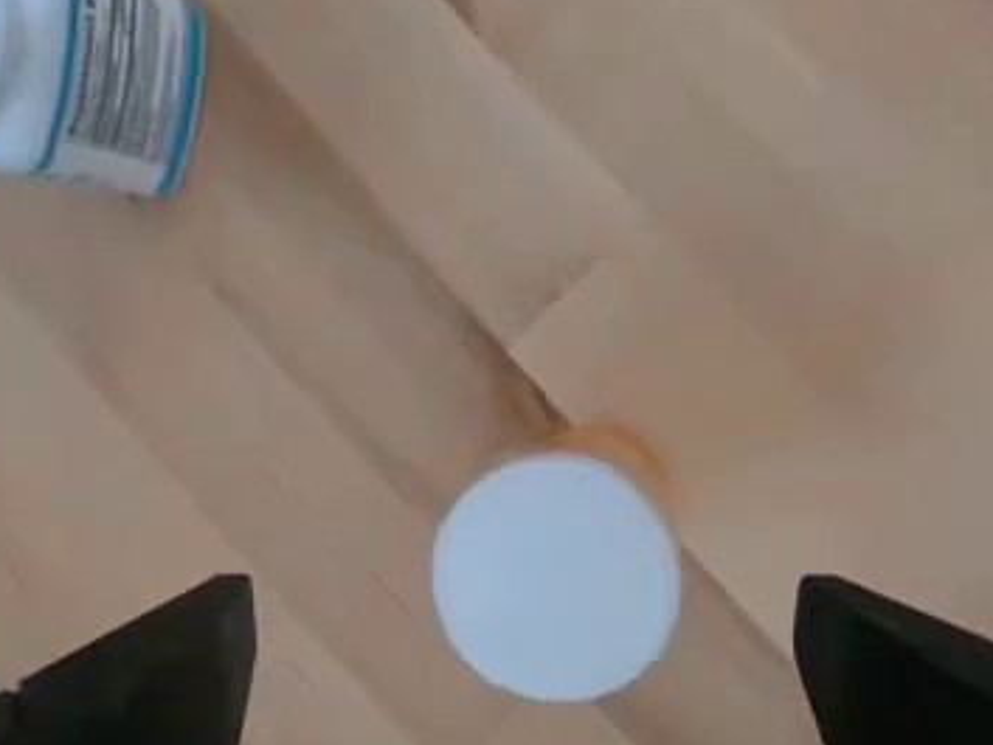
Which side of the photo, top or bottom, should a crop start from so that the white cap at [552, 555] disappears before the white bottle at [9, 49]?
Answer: bottom
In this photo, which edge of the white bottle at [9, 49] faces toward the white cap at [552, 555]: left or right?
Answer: right
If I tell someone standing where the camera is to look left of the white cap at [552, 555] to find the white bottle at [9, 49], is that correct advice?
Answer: yes
